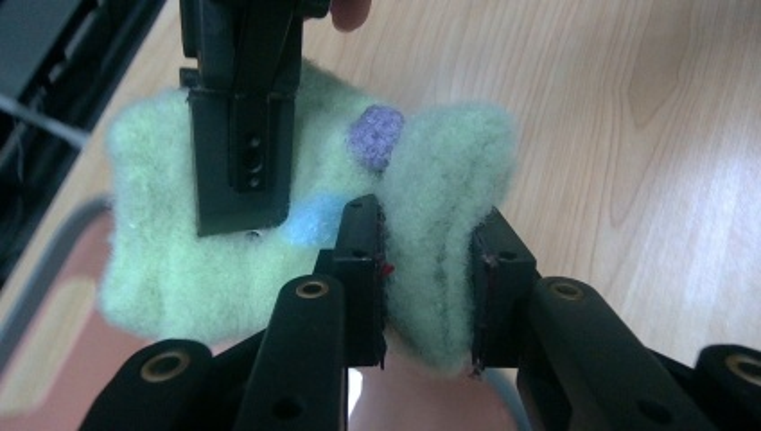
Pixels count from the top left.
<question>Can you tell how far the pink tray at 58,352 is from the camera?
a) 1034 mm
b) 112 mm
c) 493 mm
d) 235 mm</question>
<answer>d) 235 mm</answer>
